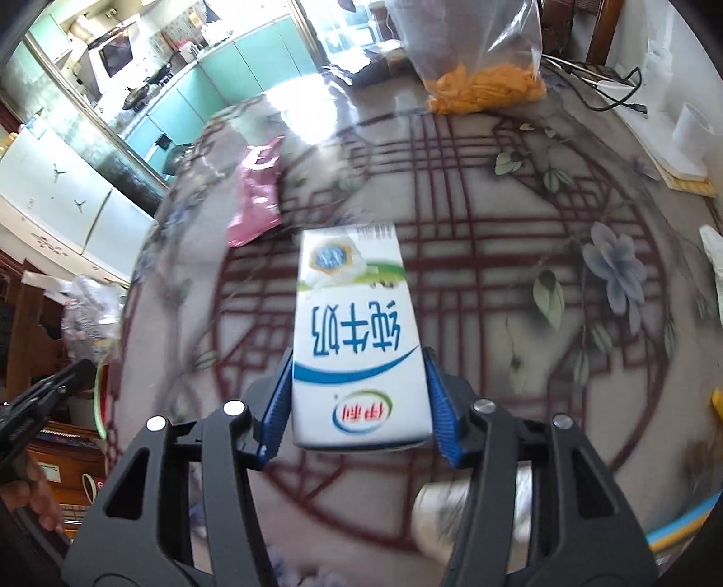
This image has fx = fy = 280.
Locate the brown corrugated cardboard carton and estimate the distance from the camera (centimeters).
not in the image

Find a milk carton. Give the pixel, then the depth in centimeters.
(x=357, y=343), 11.0 centimetres

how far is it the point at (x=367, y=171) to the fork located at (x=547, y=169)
not in this picture

